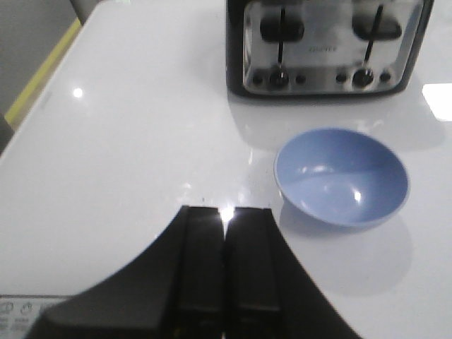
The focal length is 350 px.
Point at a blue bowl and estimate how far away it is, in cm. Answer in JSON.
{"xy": [337, 174], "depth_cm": 41.7}
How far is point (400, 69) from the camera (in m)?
0.470
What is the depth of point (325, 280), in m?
0.341
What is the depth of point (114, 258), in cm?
36.9
